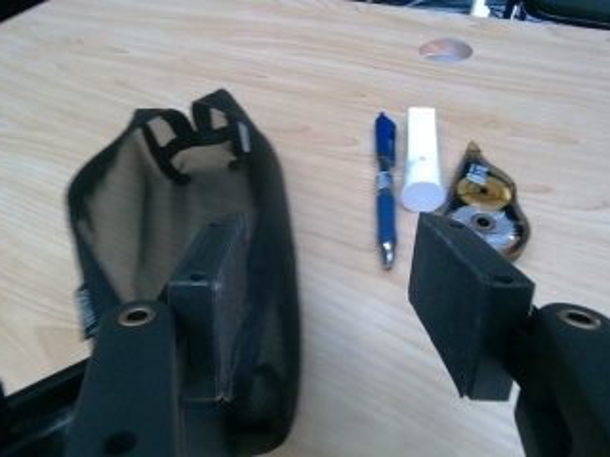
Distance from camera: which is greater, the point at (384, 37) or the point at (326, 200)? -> The point at (384, 37).
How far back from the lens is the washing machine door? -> I can't see the washing machine door here.
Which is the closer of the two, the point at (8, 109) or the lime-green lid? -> This photo doesn't show any lime-green lid.
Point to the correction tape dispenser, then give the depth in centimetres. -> (487, 202), 25cm
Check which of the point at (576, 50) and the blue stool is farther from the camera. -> I can't see the blue stool here.
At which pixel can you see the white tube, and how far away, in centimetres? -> (424, 158), 26cm
